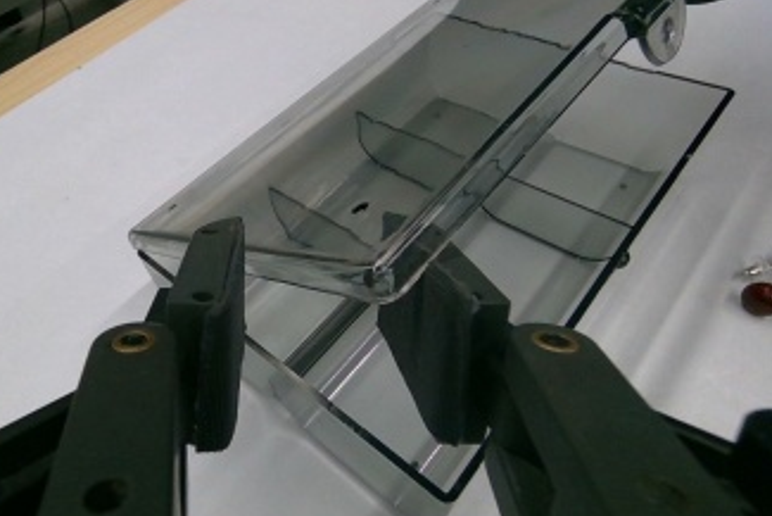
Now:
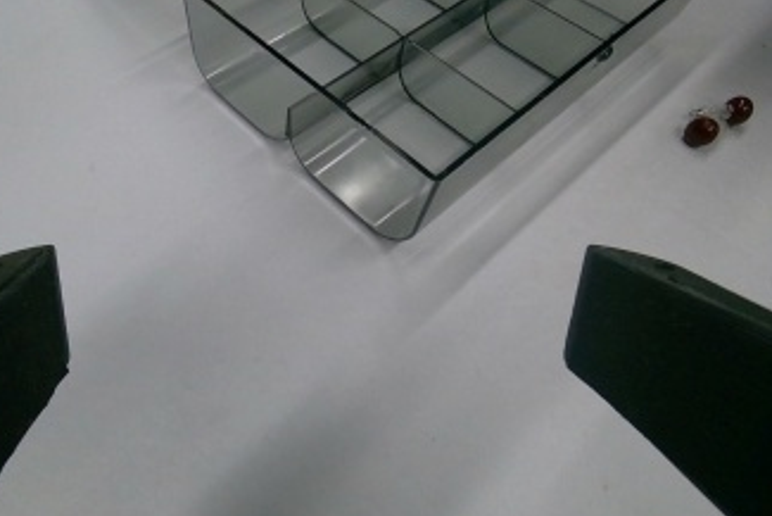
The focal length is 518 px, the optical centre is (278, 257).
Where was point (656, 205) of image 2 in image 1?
[738, 409]
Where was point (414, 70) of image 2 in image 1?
hidden
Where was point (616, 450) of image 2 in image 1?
out of view
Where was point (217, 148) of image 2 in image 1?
hidden
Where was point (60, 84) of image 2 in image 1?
[39, 354]
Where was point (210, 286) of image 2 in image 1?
out of view
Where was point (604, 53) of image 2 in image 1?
[624, 259]
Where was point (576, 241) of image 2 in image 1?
hidden
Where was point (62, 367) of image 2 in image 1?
on the gripper
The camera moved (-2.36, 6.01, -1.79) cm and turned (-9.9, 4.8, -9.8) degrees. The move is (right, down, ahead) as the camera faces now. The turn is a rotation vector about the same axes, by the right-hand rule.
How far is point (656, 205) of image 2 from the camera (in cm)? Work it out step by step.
Match in image 1: (738, 409)
Lens distortion: small
With the camera's turn undone = (738, 409) rotated by (9.9, -4.8, 9.8) degrees = (627, 373)
Parallax in y = 373 - 205 = 168 px
Pixels from centre = 373 - 257 = 116 px
Depth = (focal length · move down - pixels from centre · move ahead) / parallax = (518 · 6.01 - 116 · (-1.79)) / 168 = (3113.18 - (-207.64)) / 168 = 3320.82 / 168 = 19.8 cm
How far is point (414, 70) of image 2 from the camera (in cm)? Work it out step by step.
Match in image 1: hidden, so can't triangulate
Depth ≈ 22.6 cm
